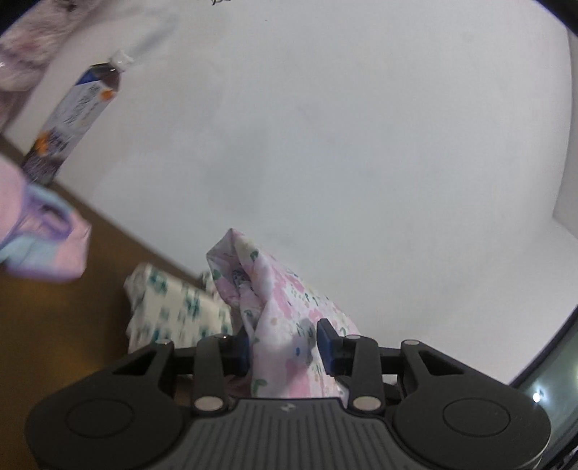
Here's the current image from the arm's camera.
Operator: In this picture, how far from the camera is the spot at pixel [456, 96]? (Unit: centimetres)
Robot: 45.6 centimetres
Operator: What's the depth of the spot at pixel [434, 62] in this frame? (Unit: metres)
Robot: 0.385 metres
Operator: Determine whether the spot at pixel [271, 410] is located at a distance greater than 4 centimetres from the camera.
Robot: yes
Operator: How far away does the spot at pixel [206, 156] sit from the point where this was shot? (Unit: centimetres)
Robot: 38.9 centimetres
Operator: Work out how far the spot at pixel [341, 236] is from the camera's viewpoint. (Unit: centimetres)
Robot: 61.3 centimetres
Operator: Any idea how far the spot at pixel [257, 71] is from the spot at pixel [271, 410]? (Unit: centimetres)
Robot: 41.9 centimetres
